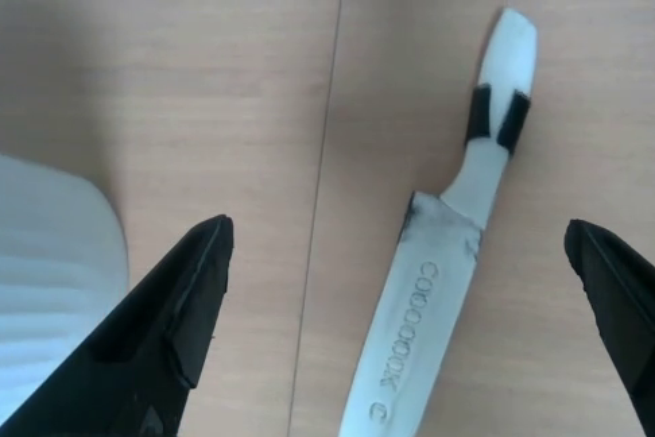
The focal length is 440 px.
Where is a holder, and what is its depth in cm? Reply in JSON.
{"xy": [8, 310], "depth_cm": 22.0}
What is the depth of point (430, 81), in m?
0.248
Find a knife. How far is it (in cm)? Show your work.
Pixel: (437, 304)
Edge pixels: (401, 233), (476, 259)
Span in pixels = sqrt((476 - 401)^2 + (259 - 233)^2) = 79 px
Physical span: about 4.1 cm
Depth = focal length * physical span / span in pixels = 440 * 4.1 / 79 = 22.8 cm
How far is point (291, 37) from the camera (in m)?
0.273
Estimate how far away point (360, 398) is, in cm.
21.4
